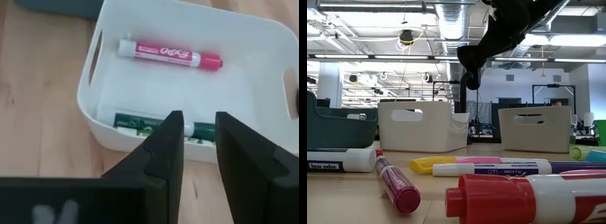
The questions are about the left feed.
What distance along the pointing axis separates the jaws from the pink marker at column 171, row 54?
1: 2.5 inches
2: 5.4 inches
3: 3.7 inches
4: 7.9 inches
Answer:
4
The gripper needs to line up with the pink marker at column 171, row 54; what side-to-side move does that take?
Answer:
Left by 0.5 inches.
Does the ray from the fingers go within 1.2 inches of the white bin at column 197, row 80?
1: Yes
2: No
Answer:
2
Along the approach vector, what's the offset from the TCP to the white bin at column 197, row 80?
1: 4.4 inches
2: 7.9 inches
Answer:
2
